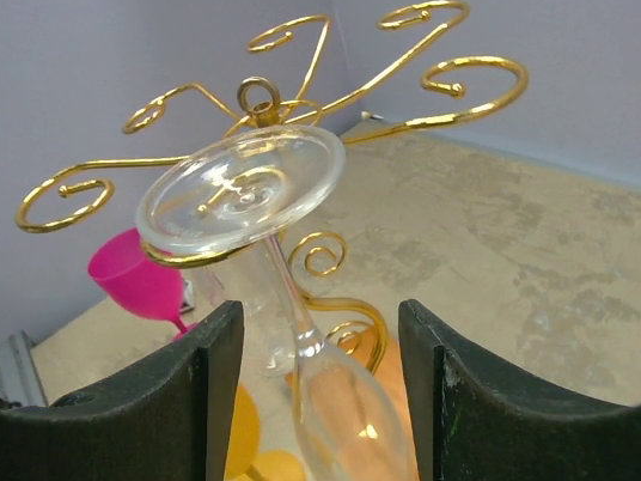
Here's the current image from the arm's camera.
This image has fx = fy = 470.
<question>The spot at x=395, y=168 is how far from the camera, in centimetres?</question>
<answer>78.0 cm</answer>
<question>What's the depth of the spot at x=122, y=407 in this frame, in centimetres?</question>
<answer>6.6 cm</answer>
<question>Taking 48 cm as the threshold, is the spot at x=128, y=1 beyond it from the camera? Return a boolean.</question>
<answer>true</answer>
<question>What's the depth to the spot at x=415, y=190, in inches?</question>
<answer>28.1 in</answer>
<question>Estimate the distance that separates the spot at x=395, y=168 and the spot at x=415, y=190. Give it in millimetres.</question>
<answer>81 mm</answer>
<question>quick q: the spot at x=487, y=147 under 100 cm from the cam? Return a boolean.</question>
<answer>true</answer>
